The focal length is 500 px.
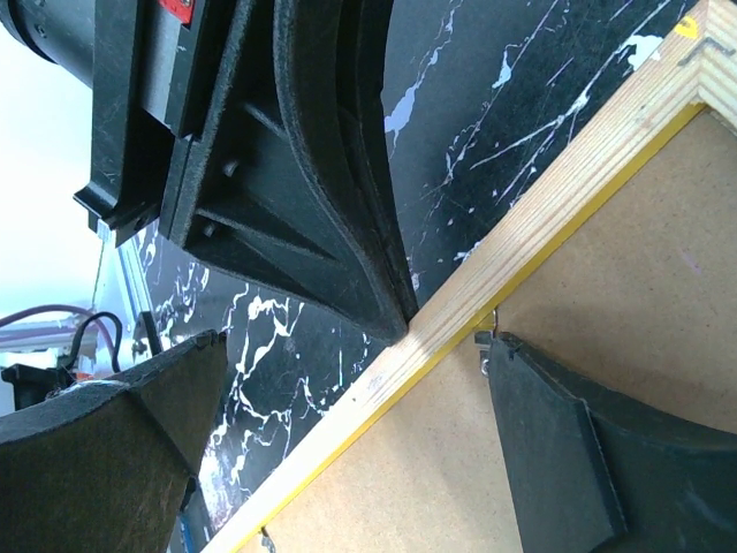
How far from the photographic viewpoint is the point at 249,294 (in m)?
0.320

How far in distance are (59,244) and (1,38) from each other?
11.06 inches

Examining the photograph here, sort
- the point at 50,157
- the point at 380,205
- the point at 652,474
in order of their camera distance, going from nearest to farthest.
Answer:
the point at 652,474
the point at 380,205
the point at 50,157

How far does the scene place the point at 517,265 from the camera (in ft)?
0.453

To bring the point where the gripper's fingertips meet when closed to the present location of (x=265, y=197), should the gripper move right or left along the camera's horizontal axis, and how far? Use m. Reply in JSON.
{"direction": "left", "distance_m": 0.026}

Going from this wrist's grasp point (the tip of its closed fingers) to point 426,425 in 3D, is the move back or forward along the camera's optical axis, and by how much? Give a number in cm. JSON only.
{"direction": "forward", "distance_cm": 3.1}

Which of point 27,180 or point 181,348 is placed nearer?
point 181,348

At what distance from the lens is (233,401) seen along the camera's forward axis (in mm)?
348

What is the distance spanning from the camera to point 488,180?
0.168 meters

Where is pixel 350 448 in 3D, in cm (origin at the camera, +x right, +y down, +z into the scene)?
(-0.8, 7.6, 21.9)

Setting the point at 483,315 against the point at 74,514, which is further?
the point at 483,315

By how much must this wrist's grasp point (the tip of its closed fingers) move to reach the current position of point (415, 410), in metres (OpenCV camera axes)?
(0.022, 0.031, 0.036)

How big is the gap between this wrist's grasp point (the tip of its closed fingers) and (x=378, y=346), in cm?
7.0

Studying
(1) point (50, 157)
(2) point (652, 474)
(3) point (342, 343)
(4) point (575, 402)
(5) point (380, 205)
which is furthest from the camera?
(1) point (50, 157)

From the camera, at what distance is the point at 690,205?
109mm

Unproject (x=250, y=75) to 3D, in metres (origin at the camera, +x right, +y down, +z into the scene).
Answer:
(-0.027, -0.045, 0.113)

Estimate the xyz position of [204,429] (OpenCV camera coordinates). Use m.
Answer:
(-0.043, 0.040, 0.131)

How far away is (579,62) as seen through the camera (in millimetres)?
141

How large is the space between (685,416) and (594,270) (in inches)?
1.58

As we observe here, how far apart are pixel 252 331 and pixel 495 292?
209 mm

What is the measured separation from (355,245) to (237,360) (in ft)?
0.729

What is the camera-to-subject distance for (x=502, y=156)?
0.536 ft

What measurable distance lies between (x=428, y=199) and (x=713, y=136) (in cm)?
10.0

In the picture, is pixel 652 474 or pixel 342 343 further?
pixel 342 343

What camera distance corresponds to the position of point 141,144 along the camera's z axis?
0.129 metres

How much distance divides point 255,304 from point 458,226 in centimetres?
17.4

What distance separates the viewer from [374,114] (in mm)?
144
